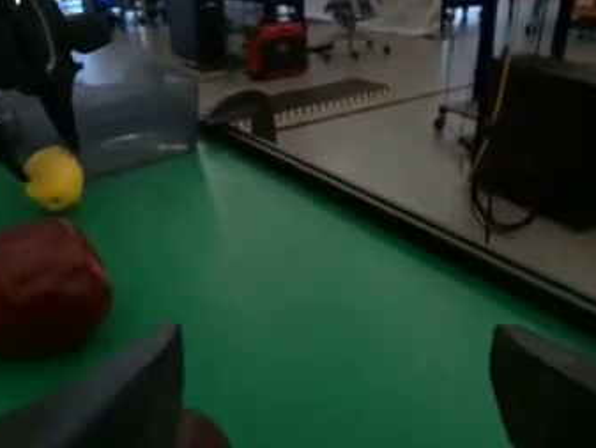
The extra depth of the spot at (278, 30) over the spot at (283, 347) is 3.47 metres.
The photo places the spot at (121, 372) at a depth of 0.08 metres.
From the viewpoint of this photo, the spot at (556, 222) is 2.18 metres away.
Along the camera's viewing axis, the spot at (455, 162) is 2.69 metres out.
